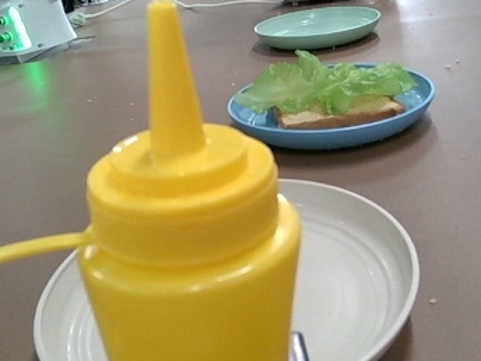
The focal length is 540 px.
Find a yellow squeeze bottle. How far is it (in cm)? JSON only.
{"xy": [190, 253], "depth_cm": 8.5}
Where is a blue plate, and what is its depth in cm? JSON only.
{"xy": [336, 136], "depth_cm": 44.2}
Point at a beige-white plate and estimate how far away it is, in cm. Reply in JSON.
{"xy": [358, 269], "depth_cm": 29.7}
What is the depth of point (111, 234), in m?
0.09
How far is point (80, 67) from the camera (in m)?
0.88
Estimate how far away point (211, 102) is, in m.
0.63
